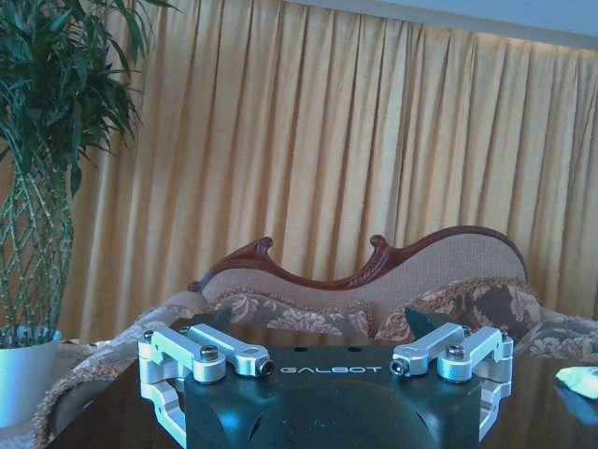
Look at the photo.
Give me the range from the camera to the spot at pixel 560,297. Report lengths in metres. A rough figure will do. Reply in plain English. The z-distance from the camera to the spot at pixel 560,297 is 2.5 m.
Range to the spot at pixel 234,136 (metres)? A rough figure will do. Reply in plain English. The estimated depth of the spot at pixel 234,136 from the camera is 2.3 m.
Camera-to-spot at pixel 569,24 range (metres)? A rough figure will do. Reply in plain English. The picture puts the spot at pixel 569,24 at a depth of 2.1 m.
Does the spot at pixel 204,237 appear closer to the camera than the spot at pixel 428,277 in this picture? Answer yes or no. No.
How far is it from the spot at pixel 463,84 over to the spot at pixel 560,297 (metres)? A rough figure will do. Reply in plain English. The vector from the spot at pixel 463,84 to the spot at pixel 560,297 has a length of 1.6 m.
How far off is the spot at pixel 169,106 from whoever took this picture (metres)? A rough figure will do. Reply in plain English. The depth at the spot at pixel 169,106 is 2.3 m.
